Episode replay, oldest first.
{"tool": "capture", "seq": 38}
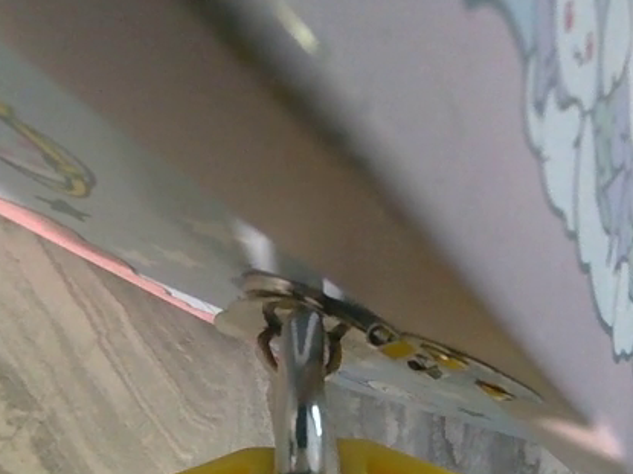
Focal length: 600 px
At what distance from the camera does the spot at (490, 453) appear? Seen from the camera, the spot at (490, 453) lies at a depth of 27.3 cm.
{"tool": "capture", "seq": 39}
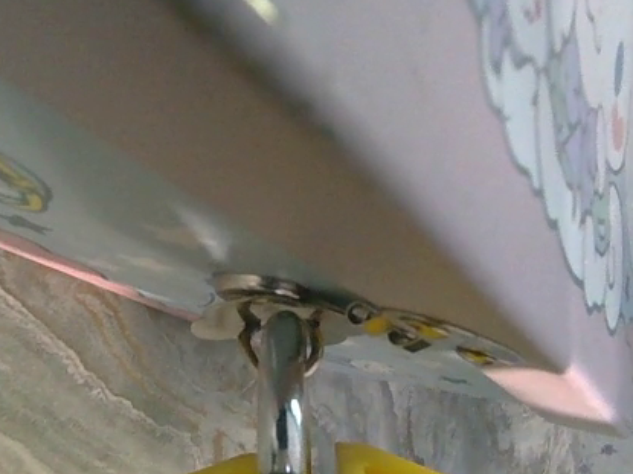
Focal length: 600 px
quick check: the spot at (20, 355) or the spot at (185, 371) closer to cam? Comparing how far the spot at (20, 355) and the spot at (185, 371) are from the camera, the nearer is the spot at (20, 355).
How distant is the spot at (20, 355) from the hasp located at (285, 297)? Going straight from the hasp located at (285, 297) to the spot at (20, 355) covers 4.7 cm.
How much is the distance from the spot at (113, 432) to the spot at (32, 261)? The Euclidean distance from the spot at (113, 432) to the spot at (32, 261) measures 3.6 cm.
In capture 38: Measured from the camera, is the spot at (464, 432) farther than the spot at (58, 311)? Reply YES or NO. YES
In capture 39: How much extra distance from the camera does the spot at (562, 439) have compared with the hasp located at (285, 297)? The additional distance from the camera to the spot at (562, 439), beyond the hasp located at (285, 297), is 38.9 cm.
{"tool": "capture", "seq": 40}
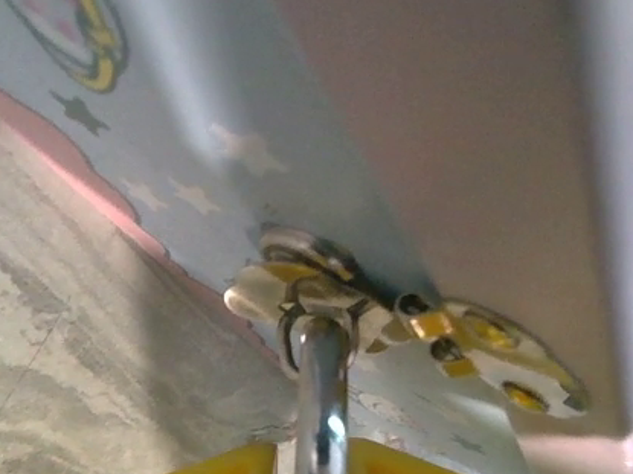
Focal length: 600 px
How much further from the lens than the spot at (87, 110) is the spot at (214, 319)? How much farther the spot at (214, 319) is than the spot at (87, 110) from the camera: 4.7 cm.
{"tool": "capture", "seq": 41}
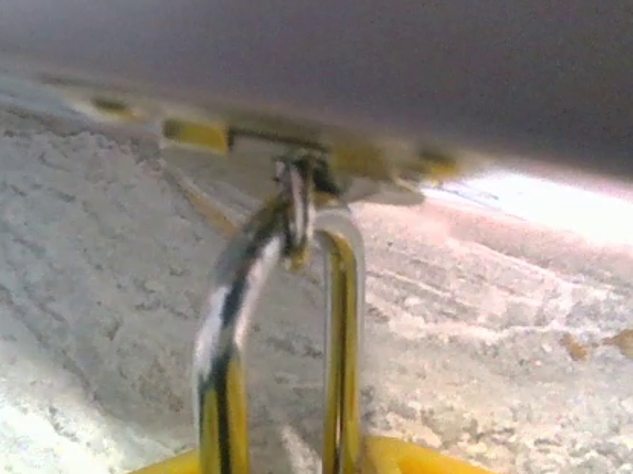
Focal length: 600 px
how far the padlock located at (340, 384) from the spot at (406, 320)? Measured point to point, the padlock located at (340, 384) and the spot at (406, 320) are 1.4 cm apart.
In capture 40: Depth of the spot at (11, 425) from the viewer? By my estimate, the spot at (11, 425) is 8.5 cm from the camera.
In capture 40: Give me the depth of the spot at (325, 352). The z-distance from the camera to the spot at (325, 352) is 7.3 cm.
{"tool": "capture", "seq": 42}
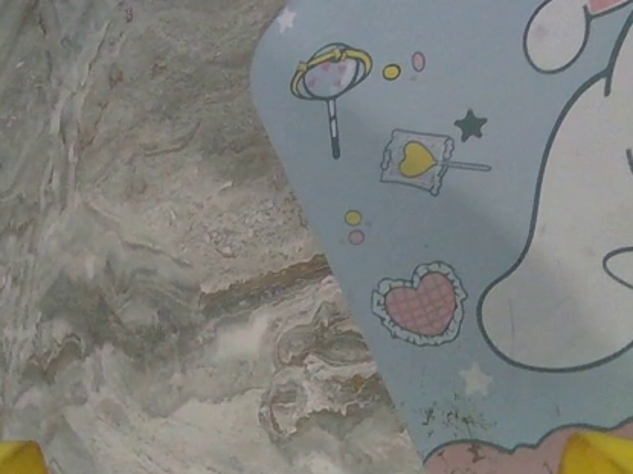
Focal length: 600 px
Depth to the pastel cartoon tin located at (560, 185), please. The estimated depth of the pastel cartoon tin located at (560, 185) from the camera is 10.1 cm.
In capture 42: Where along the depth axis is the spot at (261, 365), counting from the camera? From where the picture was taken, the spot at (261, 365) is about 24.8 cm away.
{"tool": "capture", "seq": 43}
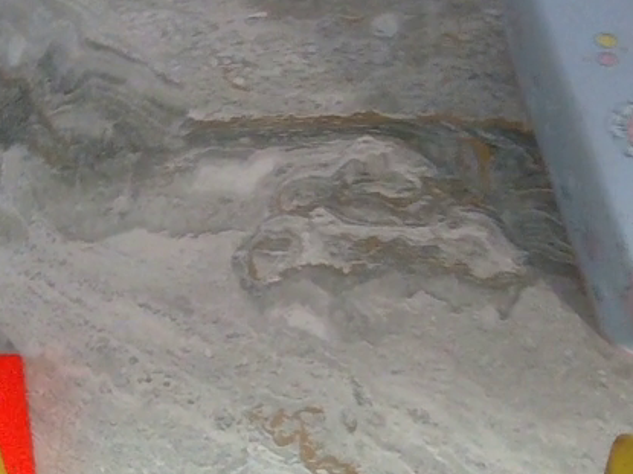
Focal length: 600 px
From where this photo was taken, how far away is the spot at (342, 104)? The picture puts the spot at (342, 104) at a depth of 22.9 cm.
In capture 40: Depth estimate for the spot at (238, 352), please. The spot at (238, 352) lies at roughly 12.2 cm from the camera.
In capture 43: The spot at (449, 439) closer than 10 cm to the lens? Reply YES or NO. NO
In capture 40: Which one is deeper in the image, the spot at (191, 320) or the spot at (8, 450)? Ranking the spot at (8, 450) and the spot at (191, 320) by depth, the farther comes out as the spot at (191, 320).
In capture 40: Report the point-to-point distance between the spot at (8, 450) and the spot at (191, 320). From the spot at (8, 450) to the spot at (191, 320) it is 3.7 cm.
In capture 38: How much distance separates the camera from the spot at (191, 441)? The range from the camera to the spot at (191, 441) is 12.2 cm.
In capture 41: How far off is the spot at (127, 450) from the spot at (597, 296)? From the spot at (597, 296) to the spot at (127, 450) it is 7.8 cm.
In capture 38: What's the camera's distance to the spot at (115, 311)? The spot at (115, 311) appears at a camera distance of 10.4 cm.
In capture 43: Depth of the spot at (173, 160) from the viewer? Relative to the camera, the spot at (173, 160) sits at a depth of 24.5 cm.
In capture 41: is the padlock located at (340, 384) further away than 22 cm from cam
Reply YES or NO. NO
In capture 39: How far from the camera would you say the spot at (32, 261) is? Measured from the camera, the spot at (32, 261) is 9.1 cm away.
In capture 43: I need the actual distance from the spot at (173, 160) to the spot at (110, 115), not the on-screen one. A straight line from the spot at (173, 160) to the spot at (110, 115) would be 4.0 cm long.
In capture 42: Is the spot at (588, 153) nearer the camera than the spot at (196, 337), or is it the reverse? Of the spot at (588, 153) and the spot at (196, 337), the shallower in depth is the spot at (588, 153).
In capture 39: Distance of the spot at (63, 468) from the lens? Seen from the camera, the spot at (63, 468) lies at a depth of 9.7 cm.
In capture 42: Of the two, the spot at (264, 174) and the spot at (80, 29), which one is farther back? Of the pair the spot at (264, 174) and the spot at (80, 29), the one farther out is the spot at (80, 29).
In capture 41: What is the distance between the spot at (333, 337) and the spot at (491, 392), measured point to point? Measured point to point, the spot at (333, 337) and the spot at (491, 392) are 2.6 cm apart.
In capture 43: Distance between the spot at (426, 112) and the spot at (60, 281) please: The spot at (426, 112) and the spot at (60, 281) are 16.5 cm apart.
